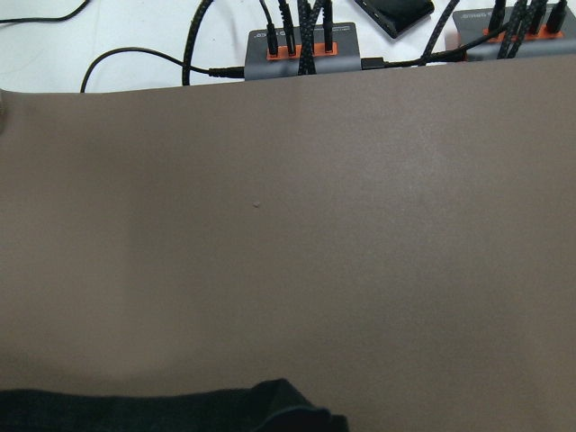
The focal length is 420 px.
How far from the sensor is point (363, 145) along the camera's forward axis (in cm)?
23.3

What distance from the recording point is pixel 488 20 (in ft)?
1.11

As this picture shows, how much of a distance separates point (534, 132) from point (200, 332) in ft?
0.68

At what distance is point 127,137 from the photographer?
24.8 centimetres

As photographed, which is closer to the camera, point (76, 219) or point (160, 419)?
point (160, 419)

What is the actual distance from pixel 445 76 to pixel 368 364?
0.17 m

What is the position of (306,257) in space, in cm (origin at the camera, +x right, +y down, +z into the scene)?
(0.9, 2.3, 21.8)

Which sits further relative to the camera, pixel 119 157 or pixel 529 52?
pixel 529 52

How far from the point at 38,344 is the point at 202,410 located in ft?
0.32

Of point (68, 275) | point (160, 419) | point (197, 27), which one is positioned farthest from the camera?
point (197, 27)

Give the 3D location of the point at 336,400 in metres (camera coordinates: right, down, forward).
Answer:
(0.022, 0.088, 0.196)

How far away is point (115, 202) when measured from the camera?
0.24 meters

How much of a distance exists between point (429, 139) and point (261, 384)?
0.16 metres

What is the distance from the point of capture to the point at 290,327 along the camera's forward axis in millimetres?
208

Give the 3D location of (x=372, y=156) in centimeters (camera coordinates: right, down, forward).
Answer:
(4.6, -3.2, 23.1)

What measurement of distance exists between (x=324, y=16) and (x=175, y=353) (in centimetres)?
25.8

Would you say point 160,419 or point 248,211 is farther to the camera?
point 248,211

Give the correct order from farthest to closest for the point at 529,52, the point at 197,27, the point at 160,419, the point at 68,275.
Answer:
the point at 529,52 → the point at 197,27 → the point at 68,275 → the point at 160,419

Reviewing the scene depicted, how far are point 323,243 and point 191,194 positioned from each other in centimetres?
7.9

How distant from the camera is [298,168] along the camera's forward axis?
0.764ft

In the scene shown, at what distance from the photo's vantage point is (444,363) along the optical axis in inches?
7.74

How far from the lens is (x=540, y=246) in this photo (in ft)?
0.69

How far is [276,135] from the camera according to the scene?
24.0 centimetres
